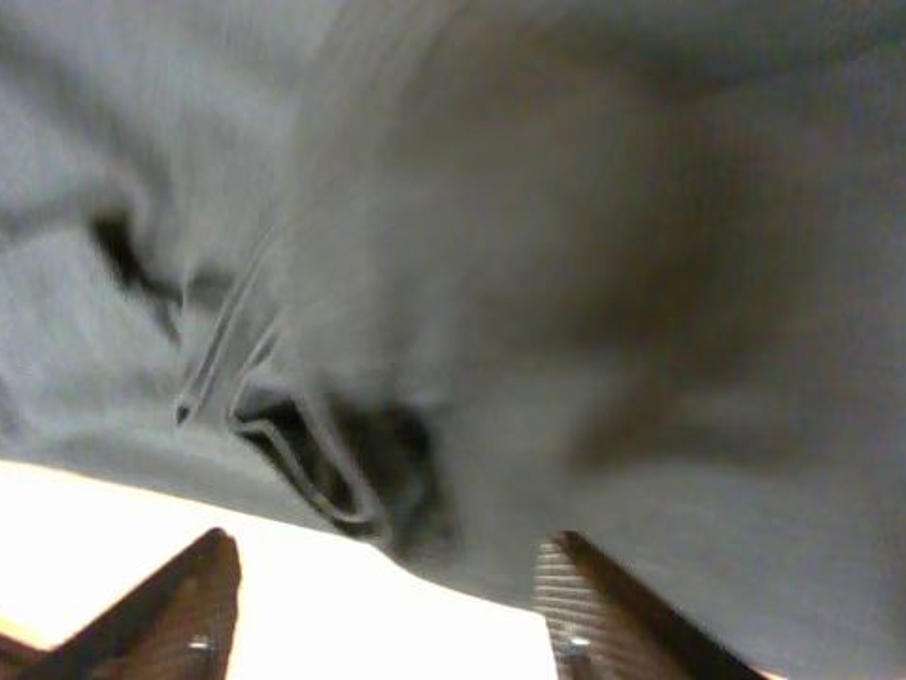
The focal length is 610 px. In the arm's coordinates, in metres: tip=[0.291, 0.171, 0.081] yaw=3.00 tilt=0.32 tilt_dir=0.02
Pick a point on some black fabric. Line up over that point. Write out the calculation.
Black fabric: at (455, 276)
Spot straight below the gripper: (488, 327)
Error right in the picture ≈ -0.009 m
Error up in the picture ≈ 0.014 m
Picture right, in the arm's axes = (cos(yaw), sin(yaw)) = (cos(3.00), sin(3.00)) = (-0.990, 0.141)
Picture up, in the arm's axes = (-sin(yaw), cos(yaw)) = (-0.141, -0.990)
Move = error right · picture right + error up · picture up = -0.009 · (-0.990, 0.141) + 0.014 · (-0.141, -0.990) = (0.007, -0.015) m
Goal = tip + move = (0.291, 0.171) + (0.007, -0.015) = (0.298, 0.156) m
Distance to move = √(0.007² + (-0.015)²) = 0.017 m
Lined up before the move (within 0.02 m)? 0.017 < 0.02, so yes
